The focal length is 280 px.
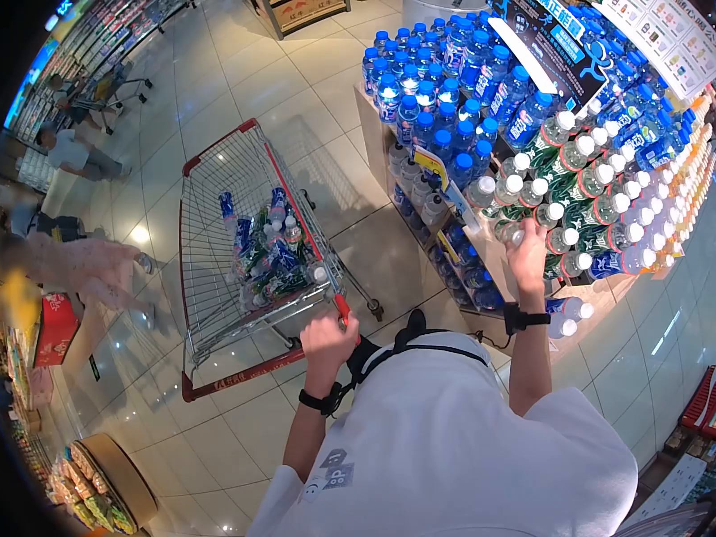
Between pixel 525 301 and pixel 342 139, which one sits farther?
pixel 342 139

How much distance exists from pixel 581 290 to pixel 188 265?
1320 millimetres

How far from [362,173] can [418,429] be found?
1.502m

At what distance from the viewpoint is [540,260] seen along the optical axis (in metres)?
0.465

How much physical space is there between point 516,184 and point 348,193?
45.39 inches

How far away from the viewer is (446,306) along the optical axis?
1444mm

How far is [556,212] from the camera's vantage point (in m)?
0.509

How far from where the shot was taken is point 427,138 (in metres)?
0.648

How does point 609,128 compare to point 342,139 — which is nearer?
point 609,128

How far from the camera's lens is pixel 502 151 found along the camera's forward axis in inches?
25.81

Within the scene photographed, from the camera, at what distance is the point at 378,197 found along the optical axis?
1549mm

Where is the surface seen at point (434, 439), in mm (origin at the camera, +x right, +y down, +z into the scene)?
(80, 193, 256)

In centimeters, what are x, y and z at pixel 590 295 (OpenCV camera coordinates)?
(74.5, 9.1, 65.0)

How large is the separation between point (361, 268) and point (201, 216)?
889 millimetres

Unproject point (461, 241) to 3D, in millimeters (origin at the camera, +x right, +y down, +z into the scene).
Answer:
(356, -95, 899)

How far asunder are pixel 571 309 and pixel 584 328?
27.2cm

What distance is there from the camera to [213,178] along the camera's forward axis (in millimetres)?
1058

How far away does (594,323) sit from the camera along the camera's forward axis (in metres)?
0.645

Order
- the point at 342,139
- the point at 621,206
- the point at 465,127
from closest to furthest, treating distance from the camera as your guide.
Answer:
the point at 621,206 < the point at 465,127 < the point at 342,139

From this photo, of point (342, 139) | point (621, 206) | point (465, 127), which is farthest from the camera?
point (342, 139)

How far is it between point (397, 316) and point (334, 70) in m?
2.056

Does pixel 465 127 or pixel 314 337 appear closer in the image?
pixel 314 337

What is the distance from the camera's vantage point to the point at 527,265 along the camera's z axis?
463mm
